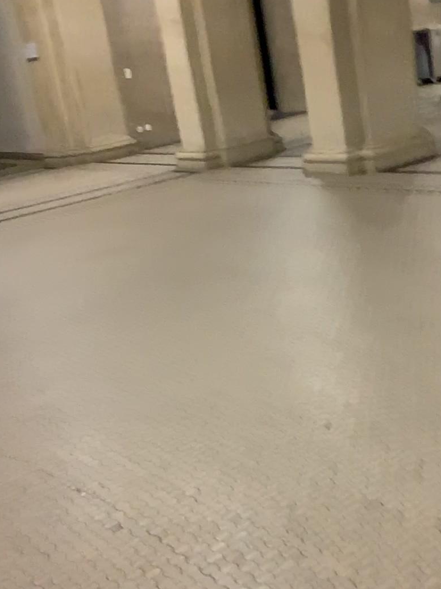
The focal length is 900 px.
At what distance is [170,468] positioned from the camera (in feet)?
10.3

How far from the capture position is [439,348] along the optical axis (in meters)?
3.77

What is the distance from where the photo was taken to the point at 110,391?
13.1ft

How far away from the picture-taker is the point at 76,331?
195 inches

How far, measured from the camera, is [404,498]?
2.66 m

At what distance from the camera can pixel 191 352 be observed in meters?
4.29

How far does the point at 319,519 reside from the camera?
8.65 ft

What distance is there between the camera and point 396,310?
434cm
